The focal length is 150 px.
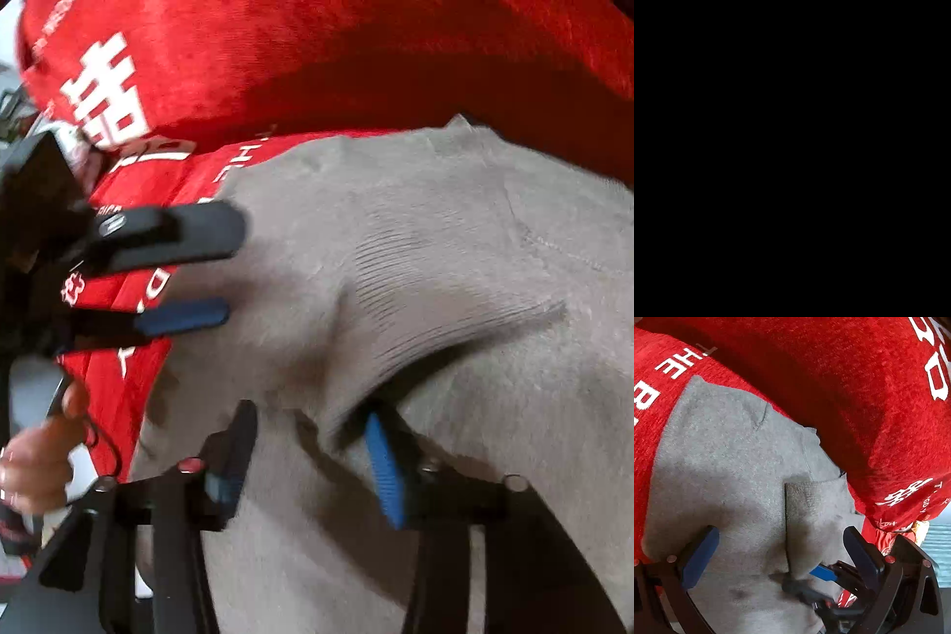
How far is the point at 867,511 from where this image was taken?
51.7cm

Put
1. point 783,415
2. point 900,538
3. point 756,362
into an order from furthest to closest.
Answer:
point 783,415, point 900,538, point 756,362

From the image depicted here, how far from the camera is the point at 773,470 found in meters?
0.170

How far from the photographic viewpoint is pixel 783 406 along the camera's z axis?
20.8 centimetres

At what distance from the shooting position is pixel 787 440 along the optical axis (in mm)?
197

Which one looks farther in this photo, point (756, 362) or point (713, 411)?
point (756, 362)

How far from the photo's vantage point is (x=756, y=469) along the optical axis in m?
0.152

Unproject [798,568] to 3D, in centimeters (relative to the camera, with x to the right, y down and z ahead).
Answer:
(0.9, 11.4, 16.2)

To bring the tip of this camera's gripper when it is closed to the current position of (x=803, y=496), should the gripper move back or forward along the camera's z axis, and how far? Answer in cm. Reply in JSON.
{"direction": "forward", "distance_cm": 5.1}

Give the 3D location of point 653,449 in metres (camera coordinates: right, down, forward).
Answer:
(-0.110, -0.023, 0.081)

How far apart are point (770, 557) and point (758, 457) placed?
11.1cm

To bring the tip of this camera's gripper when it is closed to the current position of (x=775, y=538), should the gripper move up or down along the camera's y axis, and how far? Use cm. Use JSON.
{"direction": "down", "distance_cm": 2.9}

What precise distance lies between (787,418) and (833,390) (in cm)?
7.8

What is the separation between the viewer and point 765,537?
0.147 metres

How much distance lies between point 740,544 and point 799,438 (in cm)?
16.2

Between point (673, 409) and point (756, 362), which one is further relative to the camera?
point (756, 362)

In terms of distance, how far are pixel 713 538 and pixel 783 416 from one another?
17.1 cm

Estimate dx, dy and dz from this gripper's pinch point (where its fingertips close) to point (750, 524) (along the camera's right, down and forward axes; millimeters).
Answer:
(-30, 6, 7)

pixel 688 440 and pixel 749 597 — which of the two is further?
pixel 749 597

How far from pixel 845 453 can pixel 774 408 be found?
0.499ft

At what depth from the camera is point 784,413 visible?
0.220 meters

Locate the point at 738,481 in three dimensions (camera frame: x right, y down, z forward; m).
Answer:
(-0.049, 0.006, 0.133)

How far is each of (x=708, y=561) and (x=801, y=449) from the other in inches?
7.35

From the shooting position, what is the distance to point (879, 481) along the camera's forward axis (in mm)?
310

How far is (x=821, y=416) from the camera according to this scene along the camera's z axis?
20.5cm

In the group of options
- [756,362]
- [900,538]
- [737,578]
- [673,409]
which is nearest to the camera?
[673,409]

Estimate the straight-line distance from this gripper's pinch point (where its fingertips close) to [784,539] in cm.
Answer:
5.1
